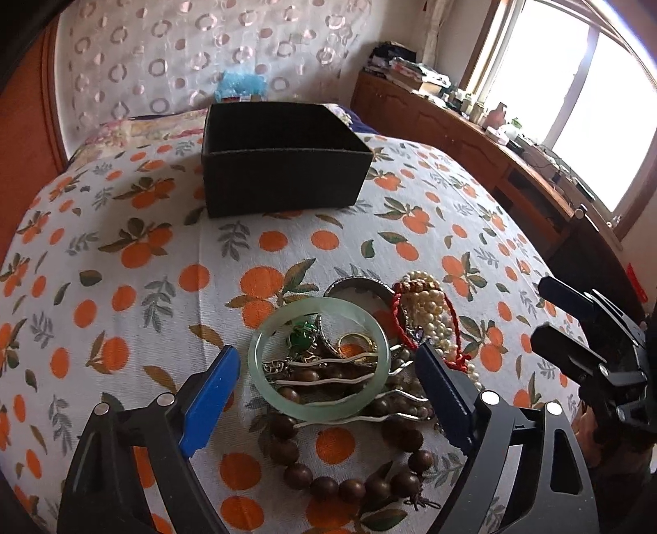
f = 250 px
The picture puts the surface at column 379, row 96 at a depth of 1.546 metres.
The range from the camera to the surface at column 295, row 283 is 0.161 metres.
The estimated distance from the surface at column 450, row 360 to the surface at column 471, row 250 is 0.143 metres.
The range from the camera to the surface at column 471, row 250 is 0.233 metres.
Between the surface at column 271, row 95 and the surface at column 253, row 167, the lens is nearest to the surface at column 253, row 167.
The camera is separated from the surface at column 450, row 360 by 0.141 metres.
The scene depth at the surface at column 244, row 141 is 0.232 metres.
